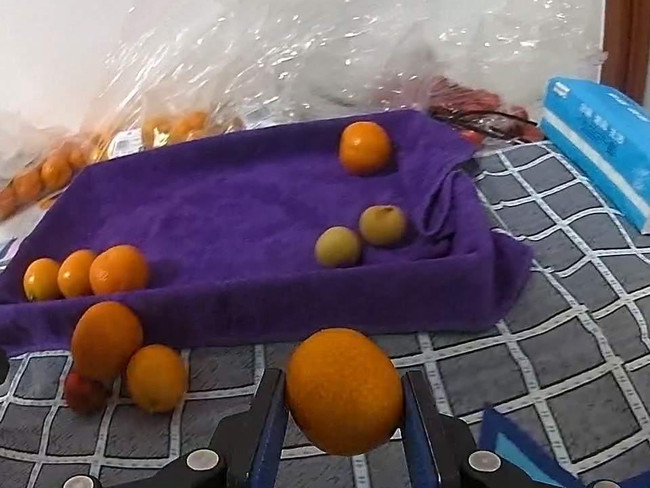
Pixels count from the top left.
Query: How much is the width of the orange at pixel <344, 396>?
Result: roughly 0.030 m
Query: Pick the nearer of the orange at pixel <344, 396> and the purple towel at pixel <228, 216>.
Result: the orange
